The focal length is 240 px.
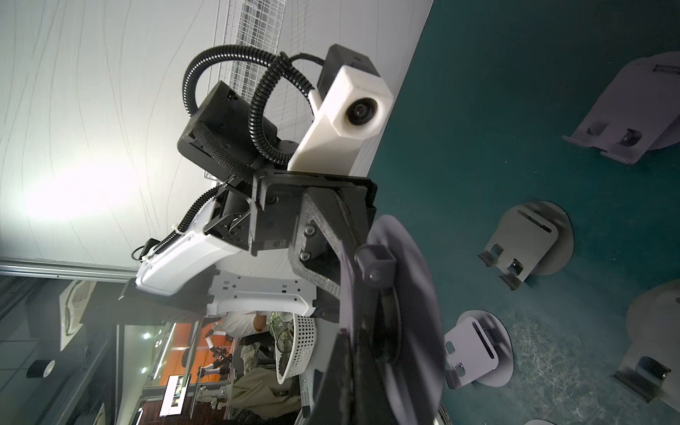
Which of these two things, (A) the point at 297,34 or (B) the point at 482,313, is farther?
(A) the point at 297,34

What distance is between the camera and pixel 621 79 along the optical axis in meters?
0.24

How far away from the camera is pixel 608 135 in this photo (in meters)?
0.24

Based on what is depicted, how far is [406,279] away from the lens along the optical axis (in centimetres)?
8.6

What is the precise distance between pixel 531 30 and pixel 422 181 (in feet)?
0.87

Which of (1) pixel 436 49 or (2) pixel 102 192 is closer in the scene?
(1) pixel 436 49

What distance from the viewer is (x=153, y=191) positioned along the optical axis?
61.2cm

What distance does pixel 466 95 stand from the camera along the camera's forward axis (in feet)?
1.42

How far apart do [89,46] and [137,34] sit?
0.298 ft

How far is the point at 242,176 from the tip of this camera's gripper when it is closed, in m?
0.15

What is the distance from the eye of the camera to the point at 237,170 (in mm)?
191

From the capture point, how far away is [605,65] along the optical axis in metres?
0.26

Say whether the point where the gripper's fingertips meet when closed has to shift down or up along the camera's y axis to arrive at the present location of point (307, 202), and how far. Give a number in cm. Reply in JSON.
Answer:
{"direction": "up", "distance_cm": 5.4}

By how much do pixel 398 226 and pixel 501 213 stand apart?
0.30m

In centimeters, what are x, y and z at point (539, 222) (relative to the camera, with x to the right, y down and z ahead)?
(22.3, 1.7, 27.8)

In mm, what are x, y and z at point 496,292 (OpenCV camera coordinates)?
(198, 105, 317)

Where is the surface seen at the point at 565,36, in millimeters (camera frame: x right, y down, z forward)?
(277, -203, 303)

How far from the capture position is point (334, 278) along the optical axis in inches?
5.87

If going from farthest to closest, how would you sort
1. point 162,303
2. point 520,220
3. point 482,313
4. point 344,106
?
point 162,303 > point 482,313 > point 520,220 > point 344,106

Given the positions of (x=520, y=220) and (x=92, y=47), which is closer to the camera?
(x=520, y=220)

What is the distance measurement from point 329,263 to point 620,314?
0.883ft

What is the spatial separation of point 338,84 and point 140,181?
69.3 cm

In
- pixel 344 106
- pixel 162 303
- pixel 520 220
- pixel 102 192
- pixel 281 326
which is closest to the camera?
pixel 344 106

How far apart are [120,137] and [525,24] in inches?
32.07

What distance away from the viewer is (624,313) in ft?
0.70

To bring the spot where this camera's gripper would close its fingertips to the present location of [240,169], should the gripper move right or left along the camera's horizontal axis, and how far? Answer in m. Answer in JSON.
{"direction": "left", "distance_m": 0.087}

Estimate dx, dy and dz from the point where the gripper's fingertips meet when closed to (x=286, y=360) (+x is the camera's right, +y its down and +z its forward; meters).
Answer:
(-0.223, 0.469, 0.772)
